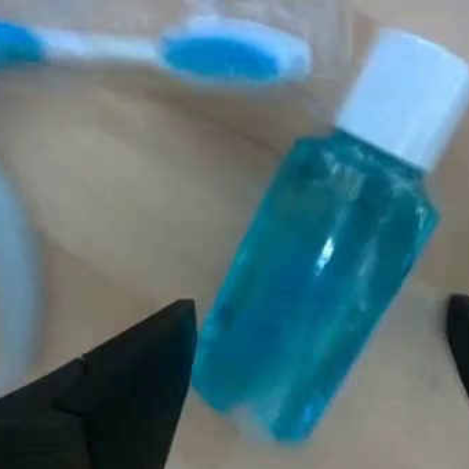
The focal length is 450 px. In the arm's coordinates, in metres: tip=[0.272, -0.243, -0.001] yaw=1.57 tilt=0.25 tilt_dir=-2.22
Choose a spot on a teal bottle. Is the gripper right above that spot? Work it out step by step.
Teal bottle: at (324, 276)
Where the gripper would land: (332, 320)
Gap right in the picture ≈ -0.001 m
Gap up in the picture ≈ 0.013 m
Picture right, in the arm's axes = (cos(yaw), sin(yaw)) = (cos(1.57), sin(1.57)) = (0.001, 1.000)
Picture up, in the arm's axes = (-sin(yaw), cos(yaw)) = (-1.000, 0.001)
Move = gap right · picture right + gap up · picture up = -0.001 · (0.001, 1.000) + 0.013 · (-1.000, 0.001) = (-0.013, -0.001) m
Goal = tip + move = (0.272, -0.243) + (-0.013, -0.001) = (0.259, -0.244) m
Distance to move = √((-0.013)² + (-0.001)²) = 0.013 m
Lined up (within 0.02 m)? 0.013 < 0.02, so yes
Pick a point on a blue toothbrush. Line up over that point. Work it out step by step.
Blue toothbrush: at (71, 44)
Where the gripper would land: (332, 320)
Gap right in the picture ≈ -0.068 m
Gap up in the picture ≈ 0.066 m
Picture right, in the arm's axes = (cos(yaw), sin(yaw)) = (cos(1.57), sin(1.57)) = (0.001, 1.000)
Picture up, in the arm's axes = (-sin(yaw), cos(yaw)) = (-1.000, 0.001)
Move = gap right · picture right + gap up · picture up = -0.068 · (0.001, 1.000) + 0.066 · (-1.000, 0.001) = (-0.066, -0.068) m
Goal = tip + move = (0.272, -0.243) + (-0.066, -0.068) = (0.206, -0.311) m
Distance to move = √((-0.066)² + (-0.068)²) = 0.095 m
Lined up before moving (within 0.02 m)? 0.095 ≥ 0.02, so no
